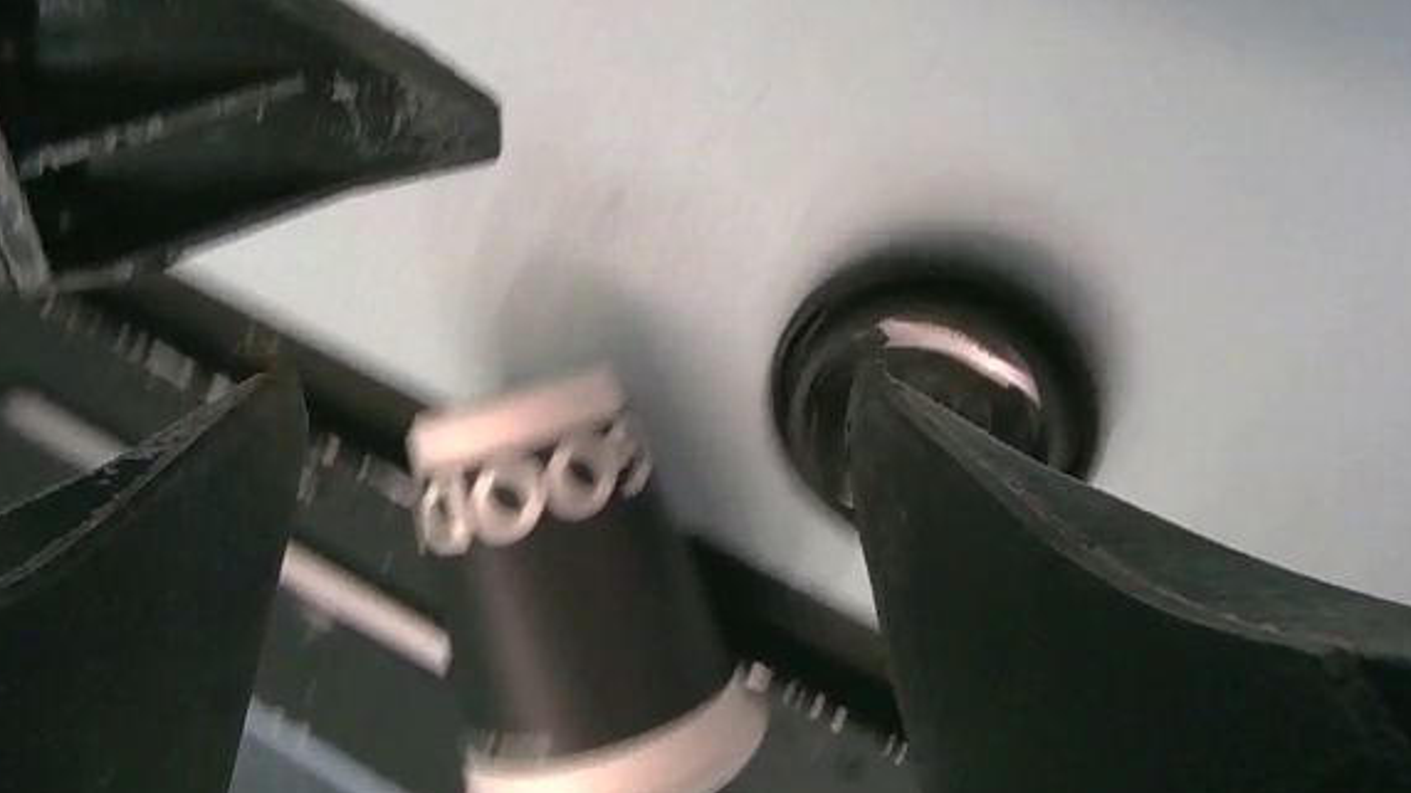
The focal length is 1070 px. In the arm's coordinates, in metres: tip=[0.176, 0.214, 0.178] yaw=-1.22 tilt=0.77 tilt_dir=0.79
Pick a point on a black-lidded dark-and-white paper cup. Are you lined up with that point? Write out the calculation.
Black-lidded dark-and-white paper cup: pixel (614, 707)
Going straight down, the gripper lands at: (801, 218)
Offset right in the image ≈ -0.028 m
Offset up in the image ≈ -0.118 m
Image right, in the arm's axes = (cos(yaw), sin(yaw)) = (cos(-1.22), sin(-1.22)) = (0.344, -0.939)
Image up, in the arm's axes = (-sin(yaw), cos(yaw)) = (0.939, 0.344)
Move = offset right · image right + offset up · image up = -0.028 · (0.344, -0.939) + (-0.118) · (0.939, 0.344) = (-0.120, -0.014) m
Target = tip + move = (0.176, 0.214) + (-0.120, -0.014) = (0.056, 0.200) m
Distance to move = √((-0.120)² + (-0.014)²) = 0.121 m
Lined up (within 0.02 m)? 0.121 ≥ 0.02, so no
